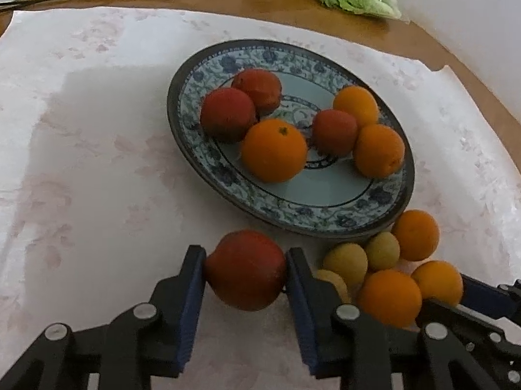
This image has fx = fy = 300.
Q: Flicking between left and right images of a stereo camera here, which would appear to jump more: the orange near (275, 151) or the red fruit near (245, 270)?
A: the red fruit
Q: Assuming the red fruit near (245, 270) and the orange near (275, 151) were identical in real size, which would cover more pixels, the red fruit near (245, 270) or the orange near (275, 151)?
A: the red fruit
